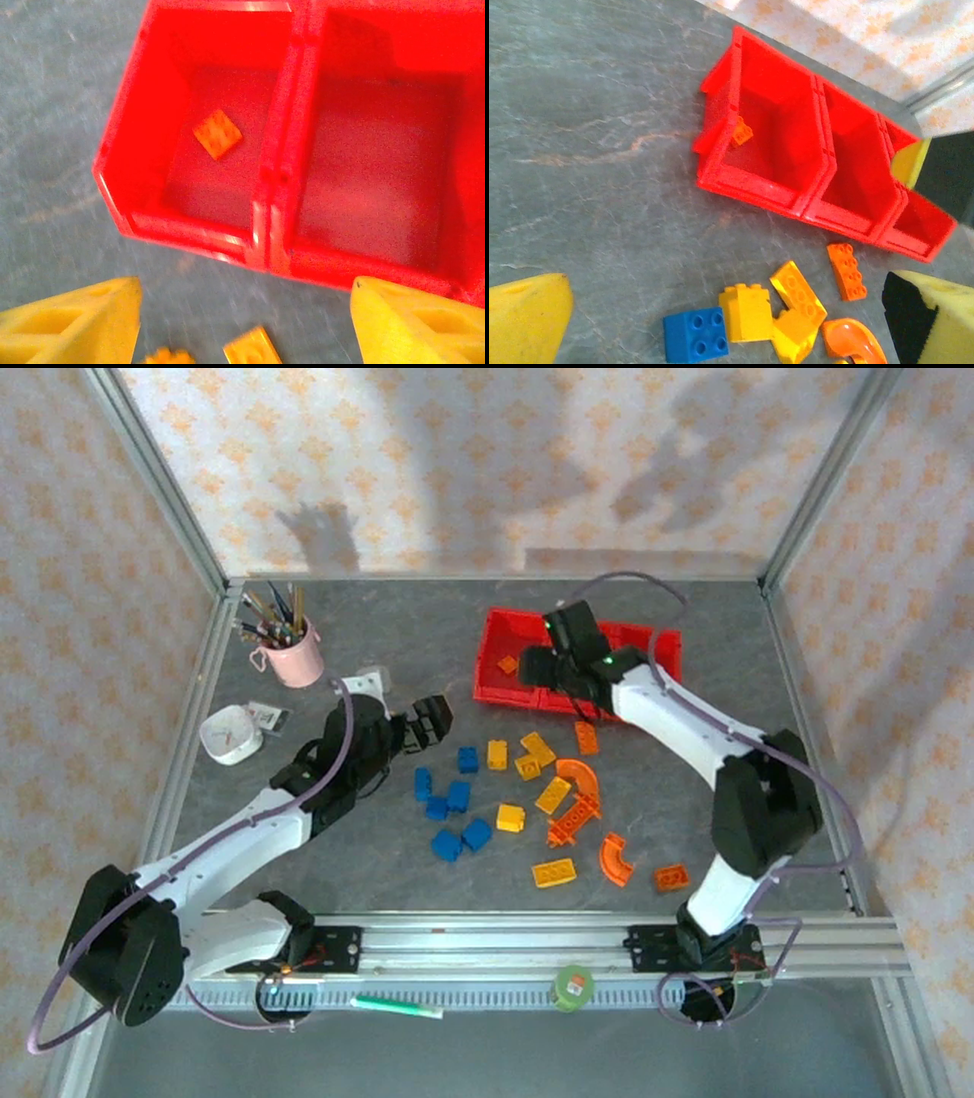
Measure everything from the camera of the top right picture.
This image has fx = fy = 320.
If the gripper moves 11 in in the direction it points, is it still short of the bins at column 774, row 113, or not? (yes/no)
Yes.

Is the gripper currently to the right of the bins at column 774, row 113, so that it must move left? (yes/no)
No.

